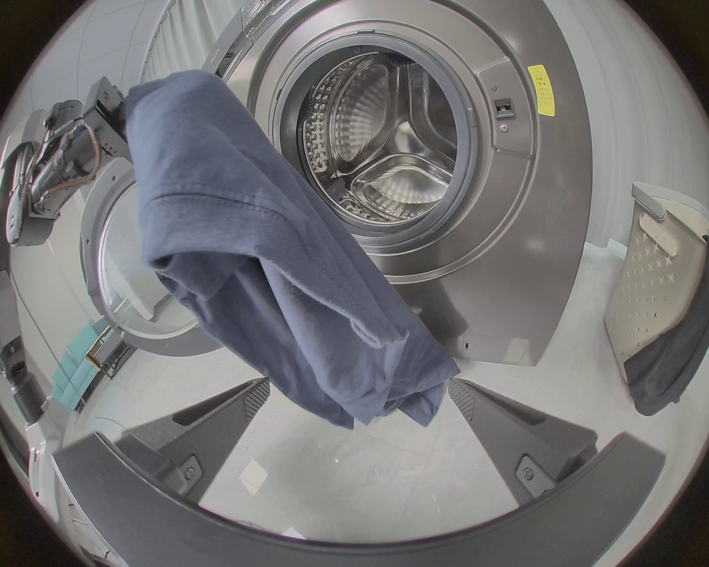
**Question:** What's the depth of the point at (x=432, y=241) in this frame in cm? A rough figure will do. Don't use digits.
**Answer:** twenty-seven centimetres

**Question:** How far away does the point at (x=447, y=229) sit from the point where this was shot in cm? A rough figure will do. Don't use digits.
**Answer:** twenty-four centimetres

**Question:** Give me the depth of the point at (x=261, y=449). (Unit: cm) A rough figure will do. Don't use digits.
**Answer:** thirty-seven centimetres

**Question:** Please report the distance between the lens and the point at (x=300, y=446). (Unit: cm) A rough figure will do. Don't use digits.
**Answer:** thirty-six centimetres

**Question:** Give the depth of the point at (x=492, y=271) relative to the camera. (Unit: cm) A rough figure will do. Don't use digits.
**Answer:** twenty-four centimetres

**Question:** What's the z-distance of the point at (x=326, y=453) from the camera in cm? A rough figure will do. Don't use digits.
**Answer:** thirty-three centimetres

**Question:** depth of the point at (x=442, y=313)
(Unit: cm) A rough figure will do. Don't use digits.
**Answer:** thirty-three centimetres

